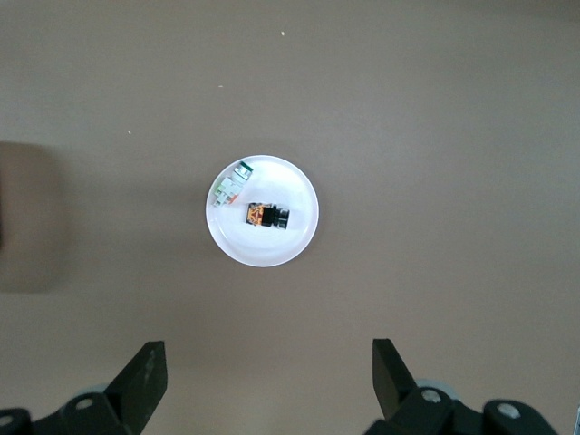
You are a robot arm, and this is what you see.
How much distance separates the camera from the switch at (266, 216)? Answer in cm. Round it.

Approximately 57 centimetres.

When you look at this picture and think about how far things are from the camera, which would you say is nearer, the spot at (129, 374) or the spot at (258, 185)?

The spot at (129, 374).

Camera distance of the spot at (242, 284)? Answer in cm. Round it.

Approximately 61 centimetres.

